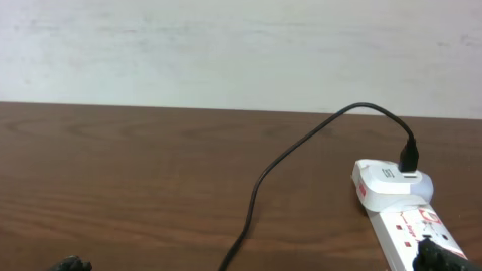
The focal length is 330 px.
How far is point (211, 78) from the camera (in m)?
0.602
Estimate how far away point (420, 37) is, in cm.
53.9
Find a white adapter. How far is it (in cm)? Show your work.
Pixel: (394, 192)
Edges: (380, 241), (438, 215)
Size in the image = sqrt((438 - 380)**2 + (241 - 215)**2) = 64 px
Actual size ~ 6.6 cm
Depth = focal length * actual size / size in the image = 330 * 6.6 / 64 = 34.0 cm
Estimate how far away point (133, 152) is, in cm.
48.3
